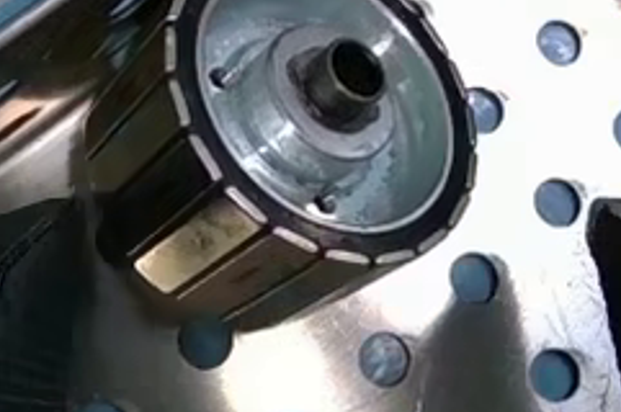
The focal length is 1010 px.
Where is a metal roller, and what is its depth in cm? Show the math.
Pixel: (279, 142)
Opposite edges: (146, 41), (418, 253)
Span in pixels = sqrt((418 - 146)^2 + (253 - 41)^2) = 345 px
True span: about 3.4 cm
Depth = focal length * true span / span in pixels = 1010 * 3.4 / 345 = 10.0 cm
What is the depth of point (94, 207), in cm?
10.6
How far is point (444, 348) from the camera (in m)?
0.119
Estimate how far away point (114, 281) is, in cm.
11.4
